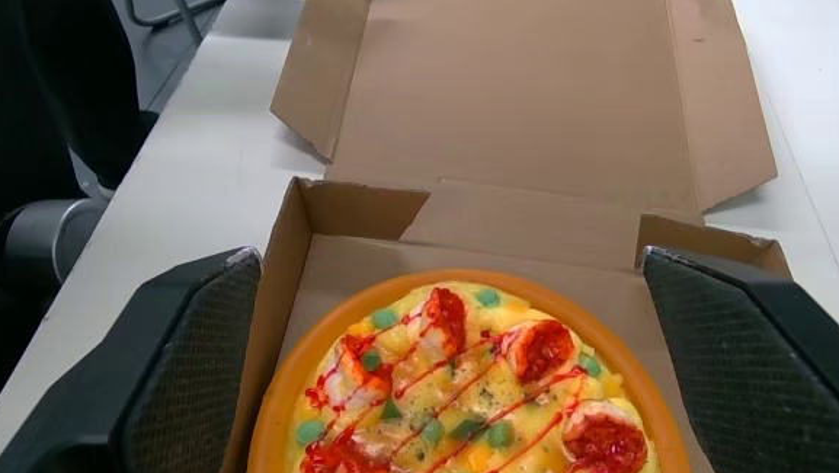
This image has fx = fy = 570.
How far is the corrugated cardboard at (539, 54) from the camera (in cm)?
38.3
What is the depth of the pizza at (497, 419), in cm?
22.9
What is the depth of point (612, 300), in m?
0.282
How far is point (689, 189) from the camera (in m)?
0.326
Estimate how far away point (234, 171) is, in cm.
32.7
